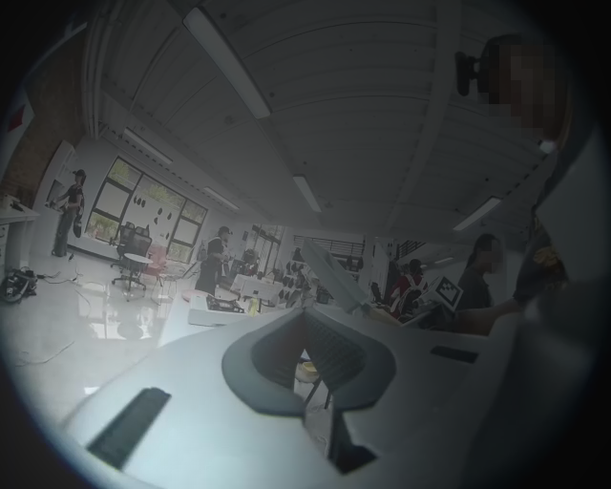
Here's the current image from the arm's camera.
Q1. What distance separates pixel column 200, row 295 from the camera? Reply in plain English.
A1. Looking through the camera, pixel column 200, row 295 is about 0.8 meters away.

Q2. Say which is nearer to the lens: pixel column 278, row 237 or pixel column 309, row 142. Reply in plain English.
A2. Between pixel column 309, row 142 and pixel column 278, row 237, the nearer to the camera turns out to be pixel column 309, row 142.

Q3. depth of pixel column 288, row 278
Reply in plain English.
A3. From the viewpoint of this photo, pixel column 288, row 278 is 4.0 meters away.

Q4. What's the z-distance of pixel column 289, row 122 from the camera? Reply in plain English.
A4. The distance from the camera to pixel column 289, row 122 is 1.6 meters.

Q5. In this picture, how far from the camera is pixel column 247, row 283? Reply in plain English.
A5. Seen from the camera, pixel column 247, row 283 lies at a depth of 3.0 meters.

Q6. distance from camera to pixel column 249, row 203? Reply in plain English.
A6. The depth of pixel column 249, row 203 is 4.3 meters.

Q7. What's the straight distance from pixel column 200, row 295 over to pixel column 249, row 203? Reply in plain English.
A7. Between pixel column 200, row 295 and pixel column 249, row 203, the distance is 3.9 meters.

